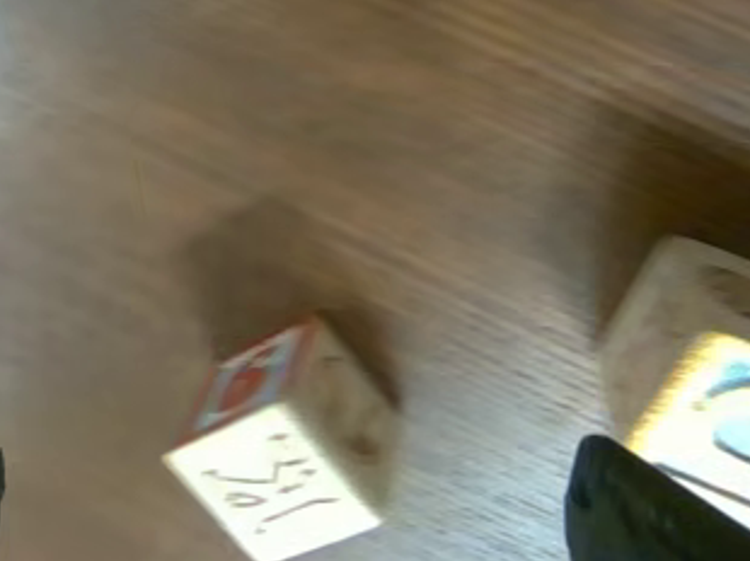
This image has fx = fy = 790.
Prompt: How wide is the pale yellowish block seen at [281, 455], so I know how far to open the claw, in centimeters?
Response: Just about 3.9 cm.

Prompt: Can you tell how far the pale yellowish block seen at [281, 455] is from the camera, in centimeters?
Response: The depth is 13.3 cm.

